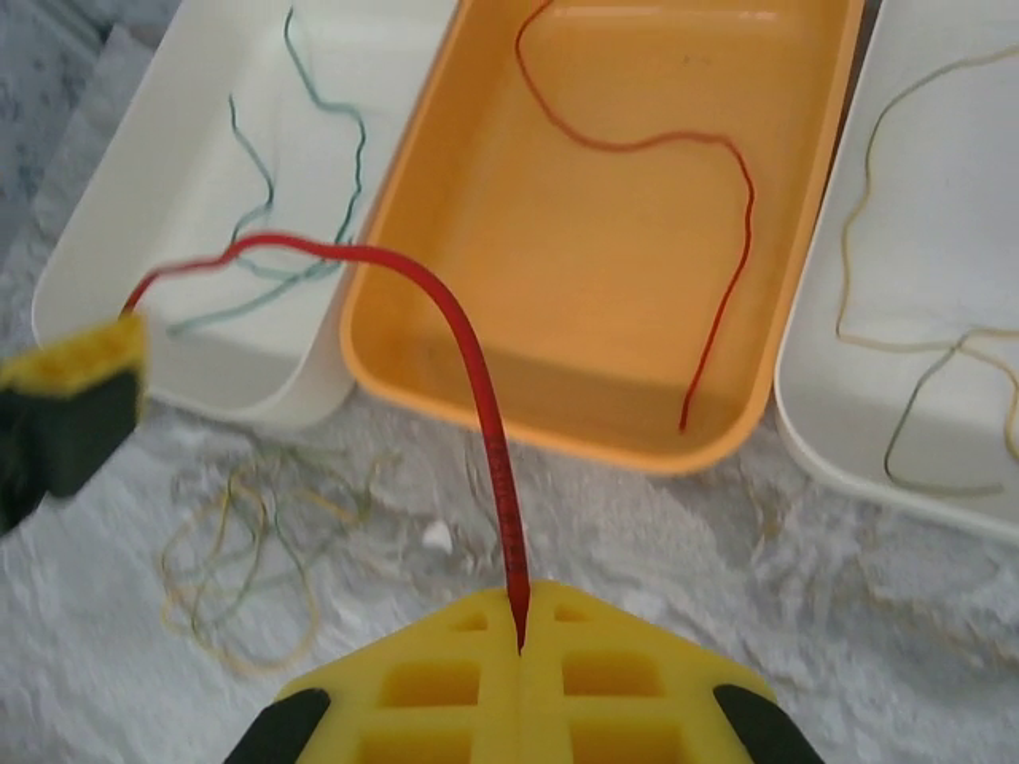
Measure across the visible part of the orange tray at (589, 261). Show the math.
Physical span ≈ 25.0 cm
Opposite edges: (402, 148), (807, 249)
Apparent span = √((807 − 402)² + (249 − 148)²) = 417 px
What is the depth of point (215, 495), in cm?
45.6
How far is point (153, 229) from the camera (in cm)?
52.1
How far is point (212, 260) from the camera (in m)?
0.489
